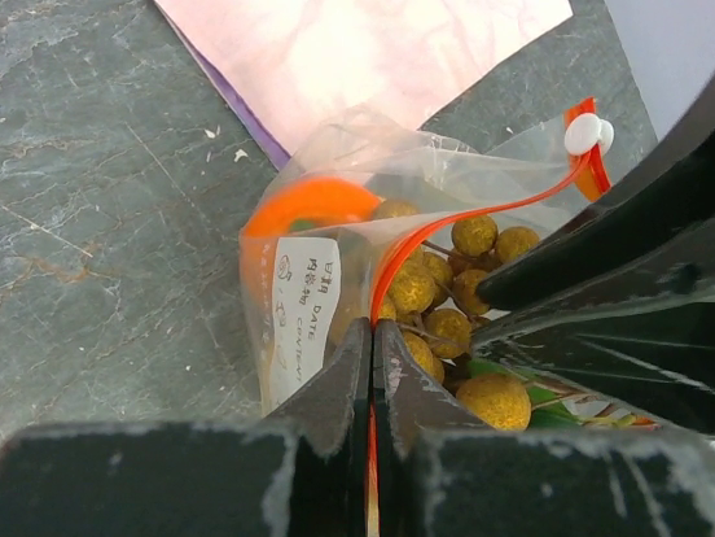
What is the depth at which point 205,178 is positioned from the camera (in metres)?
0.36

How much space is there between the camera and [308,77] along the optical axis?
1.303 ft

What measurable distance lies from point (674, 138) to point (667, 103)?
559mm

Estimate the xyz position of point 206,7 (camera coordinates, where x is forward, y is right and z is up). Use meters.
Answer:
(0.367, -0.109, 0.189)

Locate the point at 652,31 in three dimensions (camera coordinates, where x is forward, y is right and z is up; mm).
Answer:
(581, 353, 283)

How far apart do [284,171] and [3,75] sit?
0.18 meters

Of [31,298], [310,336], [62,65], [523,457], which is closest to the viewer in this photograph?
[523,457]

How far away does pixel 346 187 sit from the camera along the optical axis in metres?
0.24

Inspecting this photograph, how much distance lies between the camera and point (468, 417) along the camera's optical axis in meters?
0.08

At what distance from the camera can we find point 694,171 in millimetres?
131

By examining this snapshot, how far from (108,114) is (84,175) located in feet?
0.15

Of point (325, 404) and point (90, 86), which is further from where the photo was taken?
point (90, 86)

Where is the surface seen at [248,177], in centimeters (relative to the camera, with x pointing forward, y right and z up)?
(37.1, -7.9, 6.6)

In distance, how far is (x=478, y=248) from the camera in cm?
22.5

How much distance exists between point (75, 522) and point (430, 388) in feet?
0.23

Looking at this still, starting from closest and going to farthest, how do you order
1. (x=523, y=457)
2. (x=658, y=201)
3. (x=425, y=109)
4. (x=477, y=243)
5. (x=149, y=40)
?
(x=523, y=457), (x=658, y=201), (x=477, y=243), (x=149, y=40), (x=425, y=109)

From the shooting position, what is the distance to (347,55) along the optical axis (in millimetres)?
413

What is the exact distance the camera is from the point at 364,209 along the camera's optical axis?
24.3cm

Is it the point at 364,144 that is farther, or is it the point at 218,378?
the point at 364,144

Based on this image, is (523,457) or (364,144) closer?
(523,457)

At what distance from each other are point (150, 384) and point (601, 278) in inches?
10.99

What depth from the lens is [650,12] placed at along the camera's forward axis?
0.58m

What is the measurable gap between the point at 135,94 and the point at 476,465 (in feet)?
1.24
